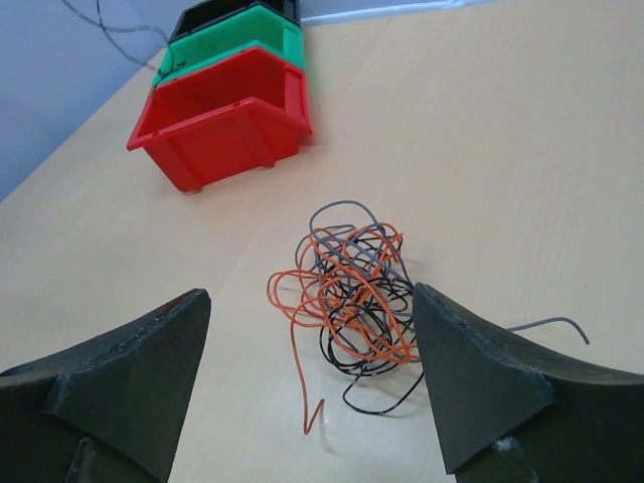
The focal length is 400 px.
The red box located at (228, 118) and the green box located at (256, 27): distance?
Approx. 22.7 cm
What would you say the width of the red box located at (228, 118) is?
Approx. 18.0 cm
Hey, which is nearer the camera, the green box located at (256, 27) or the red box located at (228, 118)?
The red box
